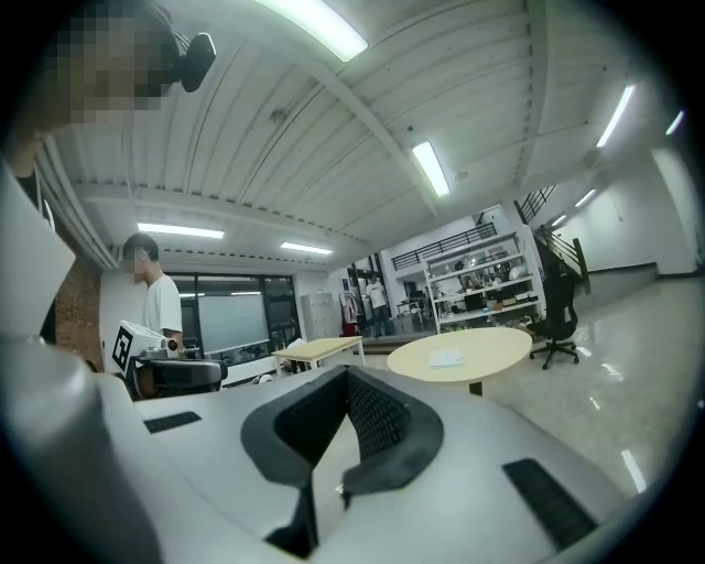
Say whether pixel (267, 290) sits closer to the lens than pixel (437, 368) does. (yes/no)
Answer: no
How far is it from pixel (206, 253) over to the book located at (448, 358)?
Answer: About 4.47 m.
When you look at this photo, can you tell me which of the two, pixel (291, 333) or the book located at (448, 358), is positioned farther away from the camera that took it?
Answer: Pixel (291, 333) is farther.
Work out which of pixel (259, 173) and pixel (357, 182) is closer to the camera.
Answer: pixel (259, 173)
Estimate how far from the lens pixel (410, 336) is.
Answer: Somewhere near 3.94 m.
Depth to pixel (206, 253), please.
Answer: Pixel (206, 253) sits about 3.02 m away.
